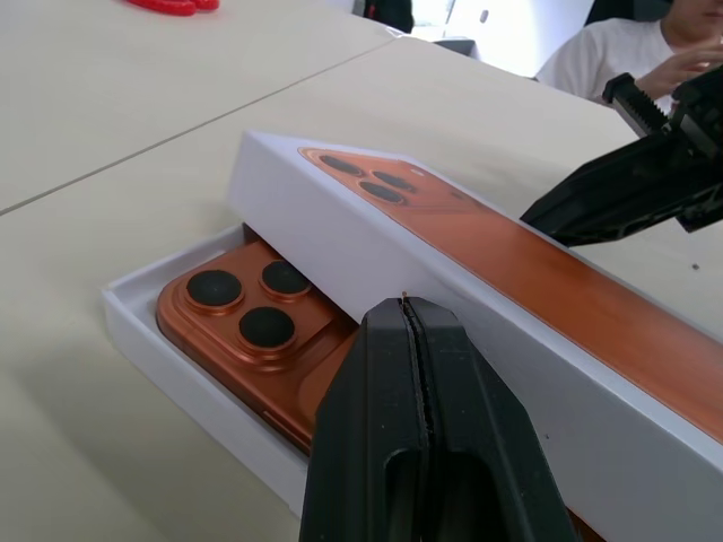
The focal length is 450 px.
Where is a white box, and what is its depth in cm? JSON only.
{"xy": [170, 351], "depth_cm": 11.3}
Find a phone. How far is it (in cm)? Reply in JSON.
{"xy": [253, 328], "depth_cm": 11.2}
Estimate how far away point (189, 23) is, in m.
0.430
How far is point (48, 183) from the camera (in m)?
0.187
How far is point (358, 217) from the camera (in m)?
0.109
